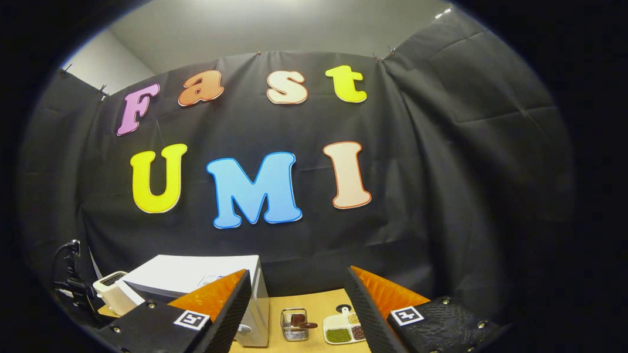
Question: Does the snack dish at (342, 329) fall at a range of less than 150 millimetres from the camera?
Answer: nope

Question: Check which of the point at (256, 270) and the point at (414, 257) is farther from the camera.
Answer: The point at (414, 257) is deeper.

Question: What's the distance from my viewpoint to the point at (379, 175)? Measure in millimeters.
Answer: 784 millimetres from the camera.

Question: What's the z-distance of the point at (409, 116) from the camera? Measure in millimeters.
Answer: Depth: 795 millimetres.

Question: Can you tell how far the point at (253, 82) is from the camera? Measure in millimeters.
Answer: I'd say 727 millimetres.

